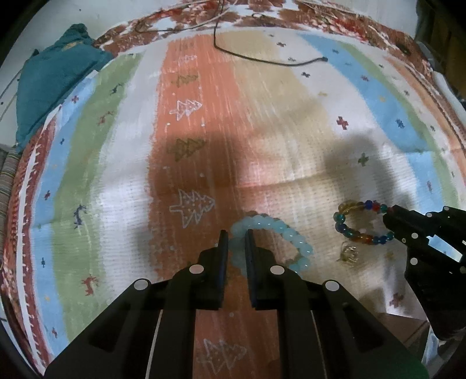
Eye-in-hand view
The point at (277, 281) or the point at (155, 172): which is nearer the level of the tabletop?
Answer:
The point at (155, 172).
